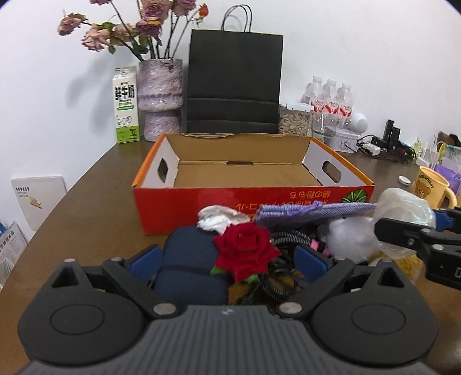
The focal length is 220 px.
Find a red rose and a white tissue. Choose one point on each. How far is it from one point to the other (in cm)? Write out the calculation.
Red rose: at (245, 249), depth ~ 18.5 cm
White tissue: at (216, 218), depth ~ 22.3 cm
Gap in the image plane ~ 3.6 cm
Depth gap = 22.3 - 18.5 = 3.8 cm
Distance = sqrt(gap in the image plane**2 + depth gap**2) = sqrt(3.6**2 + 3.8**2) = 5.2 cm
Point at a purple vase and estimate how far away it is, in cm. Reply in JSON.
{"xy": [160, 77], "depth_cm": 49.2}
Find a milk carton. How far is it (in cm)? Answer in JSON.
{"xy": [124, 82], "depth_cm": 50.7}
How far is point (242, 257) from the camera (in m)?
0.189
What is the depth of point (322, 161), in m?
0.413
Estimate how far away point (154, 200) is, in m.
0.234
